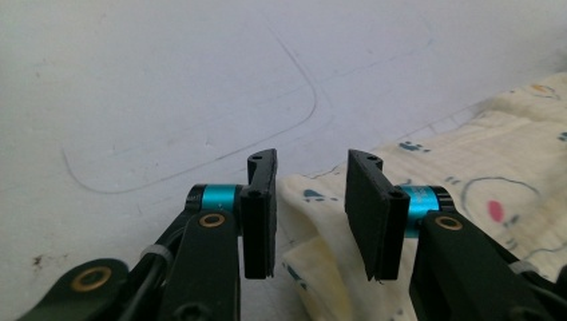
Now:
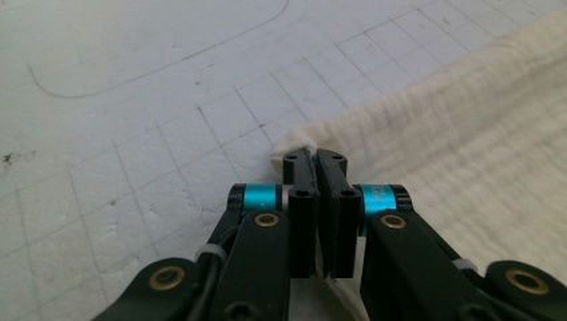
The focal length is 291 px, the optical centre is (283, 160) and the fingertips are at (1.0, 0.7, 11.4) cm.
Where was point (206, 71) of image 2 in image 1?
[238, 175]
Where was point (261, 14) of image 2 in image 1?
[290, 116]
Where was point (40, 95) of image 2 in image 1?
[74, 188]
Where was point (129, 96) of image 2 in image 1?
[163, 197]
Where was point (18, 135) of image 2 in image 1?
[49, 234]
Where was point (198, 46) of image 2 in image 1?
[231, 145]
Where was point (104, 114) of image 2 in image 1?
[139, 215]
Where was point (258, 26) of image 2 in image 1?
[288, 129]
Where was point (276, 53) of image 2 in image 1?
[304, 161]
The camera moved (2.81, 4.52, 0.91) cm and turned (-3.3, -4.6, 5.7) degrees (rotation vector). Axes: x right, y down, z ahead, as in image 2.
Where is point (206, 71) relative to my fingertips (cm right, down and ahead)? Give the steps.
In image 1: (238, 175)
Lens distortion: small
With the camera's turn undone = (238, 175) rotated by (3.3, 4.6, -5.7) degrees = (263, 161)
Parallax in y = 161 - 71 = 90 px
Pixels from centre = 161 - 160 = 1 px
Depth = (focal length · move down - pixels from centre · move ahead) / parallax = (291 · 4.52 - 1 · 0.91) / 90 = (1315.32 - 0.91) / 90 = 1314.41 / 90 = 14.6 cm
Right of the camera = (x - centre x) · depth / focal length = (206 - 283) · 14.6 / 291 = -3.9 cm
Down from the camera = (y - centre y) · depth / focal length = (71 - 160) · 14.6 / 291 = -4.5 cm
Offset = (right, down, depth) - fingertips = (-3.9, -4.5, 14.6) - (1.0, 0.7, 11.4) = (-4.9, -5.2, 3.2) cm
Between the fingers? no
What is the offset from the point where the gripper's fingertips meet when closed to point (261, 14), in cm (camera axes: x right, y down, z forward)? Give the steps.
In image 1: (290, 116)
Lens distortion: small
With the camera's turn undone = (290, 116) rotated by (3.3, 4.6, -5.7) degrees = (308, 97)
Parallax in y = 97 - 14 = 83 px
Pixels from centre = 97 - 160 = -63 px
Depth = (focal length · move down - pixels from centre · move ahead) / parallax = (291 · 4.52 - (-63) · 0.91) / 83 = (1315.32 - (-57.33)) / 83 = 1372.65 / 83 = 16.5 cm
Right of the camera = (x - centre x) · depth / focal length = (261 - 283) · 16.5 / 291 = -1.2 cm
Down from the camera = (y - centre y) · depth / focal length = (14 - 160) · 16.5 / 291 = -8.3 cm
Offset = (right, down, depth) - fingertips = (-1.2, -8.3, 16.5) - (1.0, 0.7, 11.4) = (-2.2, -9.0, 5.1) cm
Between the fingers? no
